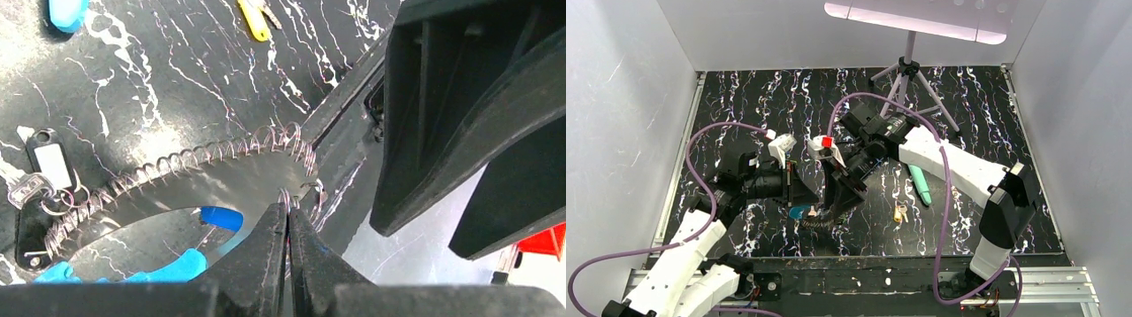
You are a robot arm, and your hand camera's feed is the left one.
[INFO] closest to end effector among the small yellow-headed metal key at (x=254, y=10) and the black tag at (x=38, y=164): The black tag.
